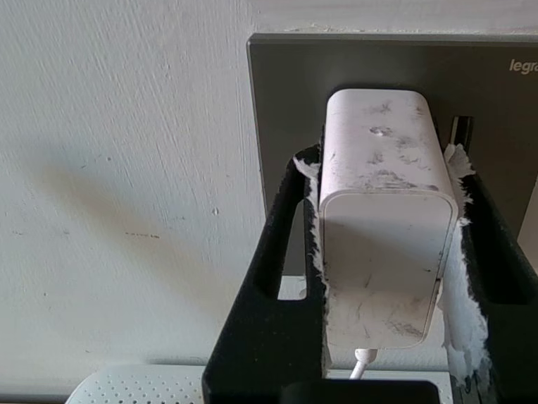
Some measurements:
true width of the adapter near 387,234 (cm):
2.9
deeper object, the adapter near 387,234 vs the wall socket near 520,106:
wall socket
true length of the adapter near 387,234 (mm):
72
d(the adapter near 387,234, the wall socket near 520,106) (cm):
6.8
